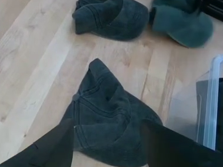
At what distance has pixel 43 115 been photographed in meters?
0.337

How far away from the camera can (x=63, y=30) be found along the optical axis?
43.4 cm

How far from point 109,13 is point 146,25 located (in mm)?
134

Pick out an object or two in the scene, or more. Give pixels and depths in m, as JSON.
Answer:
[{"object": "dark hat", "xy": [111, 121], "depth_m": 0.325}]

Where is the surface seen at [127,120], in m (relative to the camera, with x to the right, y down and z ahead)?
(0.026, 0.064, 0.333)

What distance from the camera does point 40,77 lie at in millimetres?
367

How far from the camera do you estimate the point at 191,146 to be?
74 mm

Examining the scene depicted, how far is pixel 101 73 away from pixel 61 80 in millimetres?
82

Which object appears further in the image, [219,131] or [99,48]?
[99,48]

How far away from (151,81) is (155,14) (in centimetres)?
17.5

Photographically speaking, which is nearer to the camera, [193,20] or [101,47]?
[101,47]

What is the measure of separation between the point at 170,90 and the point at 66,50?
255mm

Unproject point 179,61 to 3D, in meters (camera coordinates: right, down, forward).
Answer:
(0.172, -0.056, 0.515)

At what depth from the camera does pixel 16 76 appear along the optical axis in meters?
0.351

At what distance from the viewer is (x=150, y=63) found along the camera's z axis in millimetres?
480

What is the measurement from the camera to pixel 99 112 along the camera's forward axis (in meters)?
0.349

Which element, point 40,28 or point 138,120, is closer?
point 138,120

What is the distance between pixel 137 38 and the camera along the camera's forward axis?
1.640 feet
